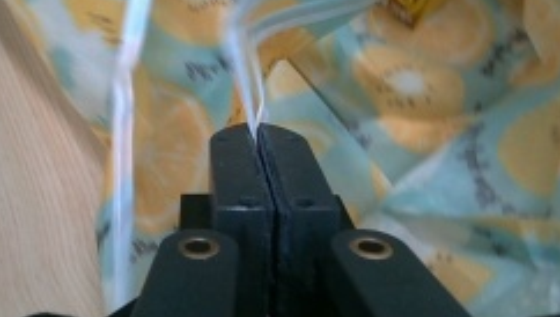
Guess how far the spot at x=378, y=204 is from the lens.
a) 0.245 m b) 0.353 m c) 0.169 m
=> c) 0.169 m
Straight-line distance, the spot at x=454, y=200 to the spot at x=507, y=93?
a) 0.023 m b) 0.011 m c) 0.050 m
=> c) 0.050 m
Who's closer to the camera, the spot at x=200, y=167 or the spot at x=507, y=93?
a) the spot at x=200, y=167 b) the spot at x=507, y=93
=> a) the spot at x=200, y=167
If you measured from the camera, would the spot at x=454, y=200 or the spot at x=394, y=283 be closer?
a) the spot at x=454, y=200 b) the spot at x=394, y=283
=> b) the spot at x=394, y=283
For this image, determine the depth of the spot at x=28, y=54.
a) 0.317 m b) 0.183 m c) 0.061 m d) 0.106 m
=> b) 0.183 m
